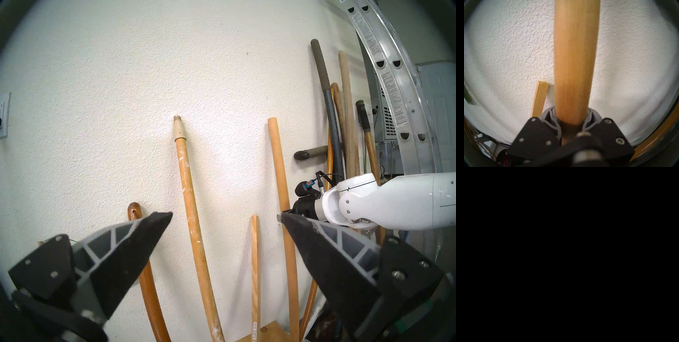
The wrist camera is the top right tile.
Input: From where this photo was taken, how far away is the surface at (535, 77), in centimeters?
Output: 16.7 cm
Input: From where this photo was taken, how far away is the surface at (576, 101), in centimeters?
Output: 6.9 cm
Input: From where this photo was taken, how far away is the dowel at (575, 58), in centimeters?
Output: 5.7 cm
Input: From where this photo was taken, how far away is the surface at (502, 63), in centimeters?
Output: 14.9 cm
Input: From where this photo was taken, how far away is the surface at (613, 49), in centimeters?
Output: 13.0 cm
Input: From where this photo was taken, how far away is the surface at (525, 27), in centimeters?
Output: 11.4 cm
